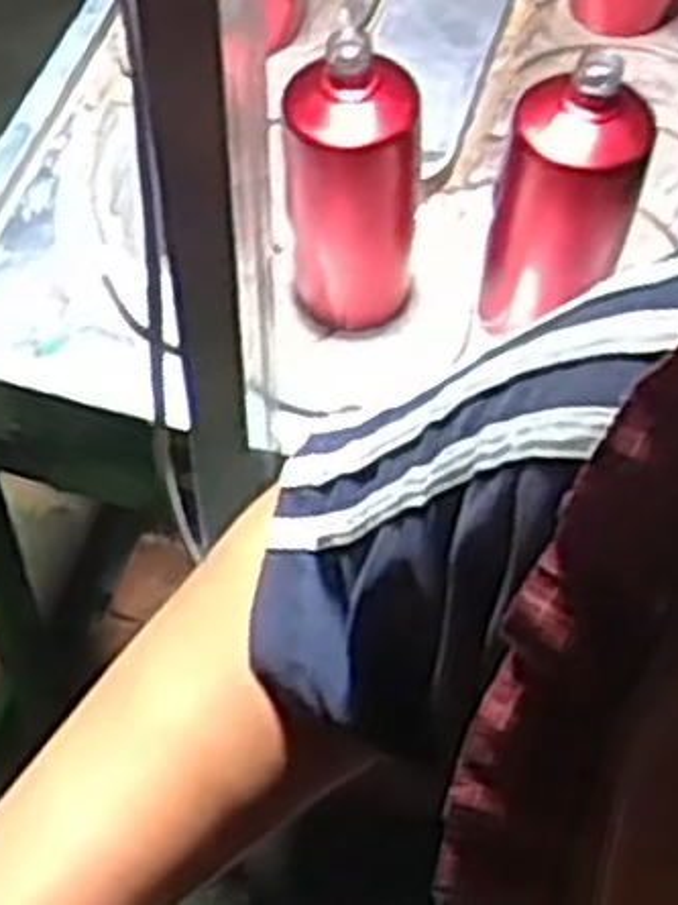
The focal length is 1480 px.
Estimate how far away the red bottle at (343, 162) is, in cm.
90.9
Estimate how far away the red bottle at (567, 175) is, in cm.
88.3
